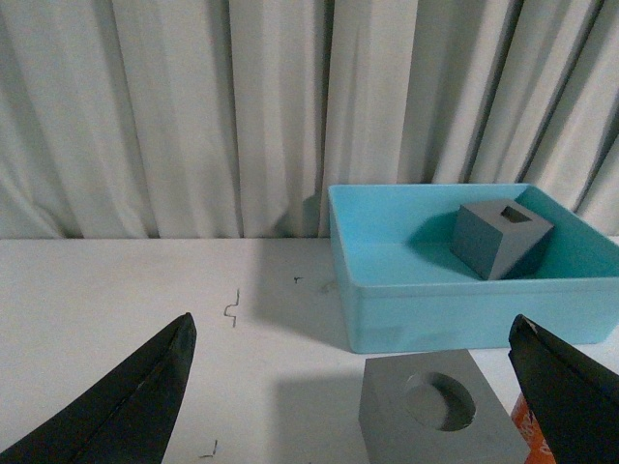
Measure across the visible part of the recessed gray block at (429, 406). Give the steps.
Physical size ≈ 11.3 cm
Endpoints: (360, 406), (502, 406)
Size in pixels = 502 - 360 = 142 px
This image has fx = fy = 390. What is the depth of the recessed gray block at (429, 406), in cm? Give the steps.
Distance = focal length × physical size / size in pixels = 390 × 11.3 / 142 = 31.0 cm
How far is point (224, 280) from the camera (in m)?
0.539
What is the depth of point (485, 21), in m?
0.460
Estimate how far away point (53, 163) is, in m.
0.546
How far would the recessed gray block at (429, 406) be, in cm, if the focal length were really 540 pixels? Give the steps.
Distance = focal length × physical size / size in pixels = 540 × 11.3 / 142 = 43.0 cm
